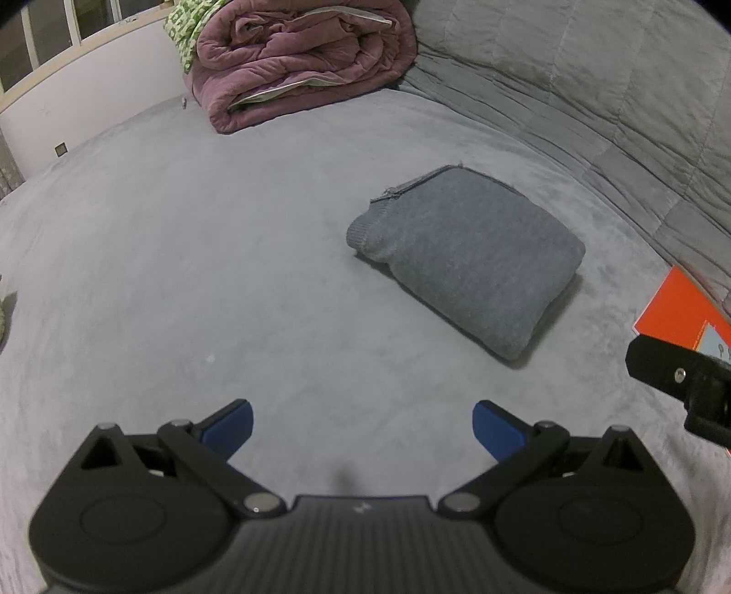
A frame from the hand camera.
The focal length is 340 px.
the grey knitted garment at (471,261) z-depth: 28.3 cm
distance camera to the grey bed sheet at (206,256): 36.6 cm
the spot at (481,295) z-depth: 26.8 cm
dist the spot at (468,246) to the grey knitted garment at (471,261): 1.7 cm
